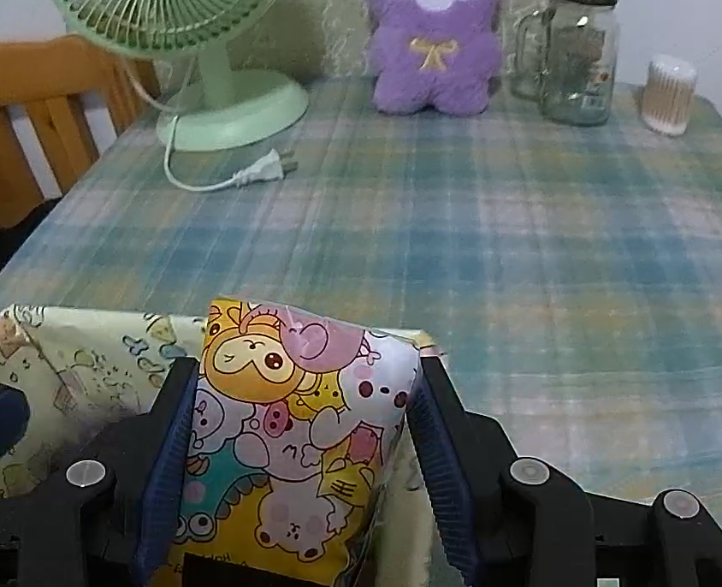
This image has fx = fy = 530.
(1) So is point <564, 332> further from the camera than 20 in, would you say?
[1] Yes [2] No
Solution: [2]
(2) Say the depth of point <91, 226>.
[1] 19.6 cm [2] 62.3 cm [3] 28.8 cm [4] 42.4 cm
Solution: [4]
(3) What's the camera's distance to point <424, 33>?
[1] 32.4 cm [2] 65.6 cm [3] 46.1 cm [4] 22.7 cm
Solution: [3]
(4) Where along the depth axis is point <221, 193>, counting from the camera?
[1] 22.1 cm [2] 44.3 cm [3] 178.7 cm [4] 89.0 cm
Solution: [2]
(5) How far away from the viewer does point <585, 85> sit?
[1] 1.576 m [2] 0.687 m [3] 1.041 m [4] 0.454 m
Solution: [4]
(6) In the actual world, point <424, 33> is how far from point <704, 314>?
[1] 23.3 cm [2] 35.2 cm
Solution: [2]
